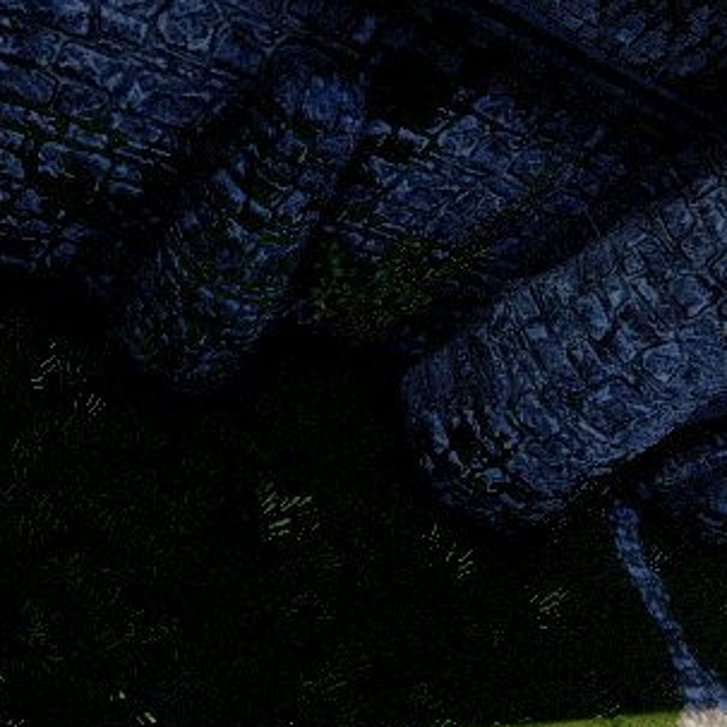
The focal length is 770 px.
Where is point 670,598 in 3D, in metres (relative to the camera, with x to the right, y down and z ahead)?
(7.20, 5.67, 19.60)

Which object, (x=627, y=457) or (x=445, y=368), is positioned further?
(x=445, y=368)

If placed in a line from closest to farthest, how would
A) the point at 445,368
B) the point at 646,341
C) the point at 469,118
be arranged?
the point at 469,118, the point at 646,341, the point at 445,368

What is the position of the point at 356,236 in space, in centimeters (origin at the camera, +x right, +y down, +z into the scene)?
(-23, -238, 1451)

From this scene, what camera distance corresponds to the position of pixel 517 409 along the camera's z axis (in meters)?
15.2

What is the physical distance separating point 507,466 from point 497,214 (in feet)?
16.0

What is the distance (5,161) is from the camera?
36.1ft

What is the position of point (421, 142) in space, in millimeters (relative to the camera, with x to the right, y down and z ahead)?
(855, -3628, 12935)

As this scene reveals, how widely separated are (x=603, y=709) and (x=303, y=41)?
1342 cm

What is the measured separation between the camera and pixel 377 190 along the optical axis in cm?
1363

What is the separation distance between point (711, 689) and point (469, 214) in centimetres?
1214

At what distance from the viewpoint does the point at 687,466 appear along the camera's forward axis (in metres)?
20.1

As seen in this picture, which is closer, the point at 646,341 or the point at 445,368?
the point at 646,341

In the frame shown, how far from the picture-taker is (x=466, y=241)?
600 inches

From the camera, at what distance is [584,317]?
1419 centimetres

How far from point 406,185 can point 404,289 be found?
2.79 meters

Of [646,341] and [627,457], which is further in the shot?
[627,457]

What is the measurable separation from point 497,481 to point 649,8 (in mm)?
8691

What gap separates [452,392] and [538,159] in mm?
5044

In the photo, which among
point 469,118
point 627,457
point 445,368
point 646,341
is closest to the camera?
point 469,118

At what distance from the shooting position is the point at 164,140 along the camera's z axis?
11.5 m

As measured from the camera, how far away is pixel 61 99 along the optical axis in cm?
1041

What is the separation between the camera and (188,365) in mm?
13084
